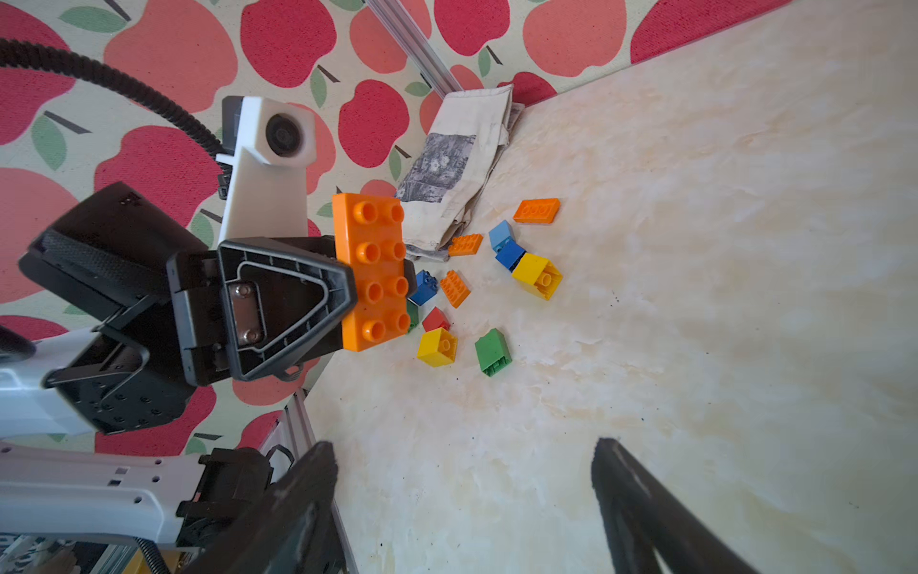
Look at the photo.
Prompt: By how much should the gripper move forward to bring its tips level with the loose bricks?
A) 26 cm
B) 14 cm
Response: A) 26 cm

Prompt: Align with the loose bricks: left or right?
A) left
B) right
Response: A) left

